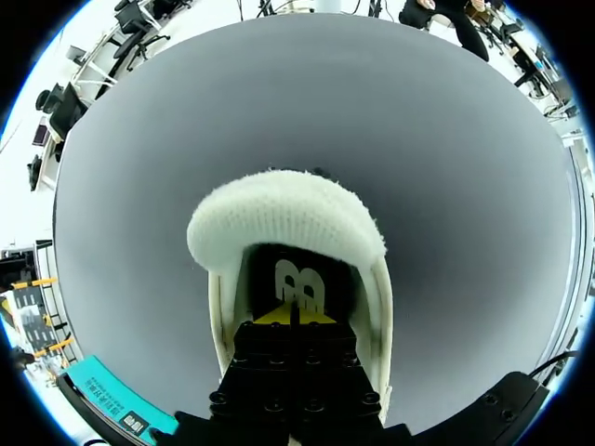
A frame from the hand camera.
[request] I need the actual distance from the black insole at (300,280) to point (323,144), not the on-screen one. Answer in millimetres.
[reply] 107
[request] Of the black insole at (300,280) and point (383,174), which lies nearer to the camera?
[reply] black insole at (300,280)
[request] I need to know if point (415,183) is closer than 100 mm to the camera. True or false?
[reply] false
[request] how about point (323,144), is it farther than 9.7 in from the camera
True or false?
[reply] false
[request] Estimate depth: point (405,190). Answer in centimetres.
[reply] 14.0
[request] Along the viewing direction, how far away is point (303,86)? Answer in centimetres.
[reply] 15.0
